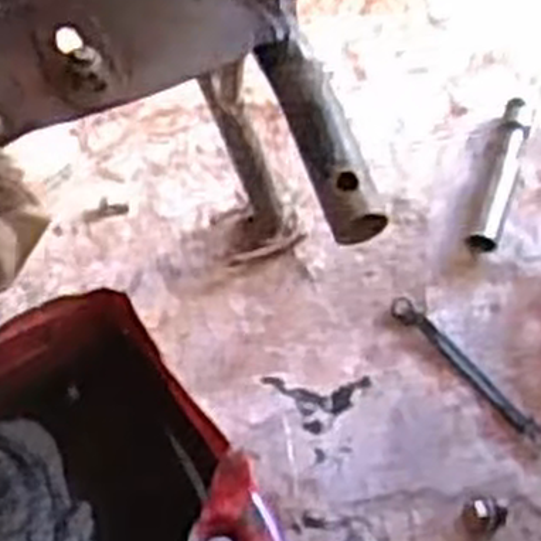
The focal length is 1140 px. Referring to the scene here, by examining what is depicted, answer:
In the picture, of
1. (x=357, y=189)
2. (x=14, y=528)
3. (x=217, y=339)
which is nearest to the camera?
(x=357, y=189)

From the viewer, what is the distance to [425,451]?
0.749 metres

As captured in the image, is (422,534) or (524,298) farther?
(524,298)

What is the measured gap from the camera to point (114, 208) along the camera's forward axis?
0.826 m

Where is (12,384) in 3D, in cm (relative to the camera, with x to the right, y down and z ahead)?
(-16.1, 7.1, 70.0)

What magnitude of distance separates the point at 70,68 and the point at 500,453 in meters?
0.435

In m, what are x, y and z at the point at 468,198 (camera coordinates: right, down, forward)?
(0.141, -0.050, 0.841)

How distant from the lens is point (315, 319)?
80.3cm

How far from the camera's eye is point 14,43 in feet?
1.461

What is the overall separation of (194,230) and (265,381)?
0.128 meters

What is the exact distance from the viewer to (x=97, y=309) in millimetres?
705

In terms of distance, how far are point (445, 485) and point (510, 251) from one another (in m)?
0.183

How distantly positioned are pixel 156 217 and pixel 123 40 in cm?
38.6

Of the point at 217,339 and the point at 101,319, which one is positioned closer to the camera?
the point at 101,319

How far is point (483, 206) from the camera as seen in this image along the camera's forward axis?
0.834 m

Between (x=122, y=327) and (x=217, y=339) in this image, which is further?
(x=217, y=339)

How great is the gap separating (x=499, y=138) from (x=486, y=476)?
26.3 cm

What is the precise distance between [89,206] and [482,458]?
0.326 metres

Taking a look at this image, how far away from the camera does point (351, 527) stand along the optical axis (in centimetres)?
72.2

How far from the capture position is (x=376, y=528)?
723 mm

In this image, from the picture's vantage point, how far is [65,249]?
803 millimetres

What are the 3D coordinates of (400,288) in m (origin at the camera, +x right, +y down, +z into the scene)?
(0.091, 0.013, 0.814)

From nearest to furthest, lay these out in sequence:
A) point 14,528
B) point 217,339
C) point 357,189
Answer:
1. point 357,189
2. point 14,528
3. point 217,339
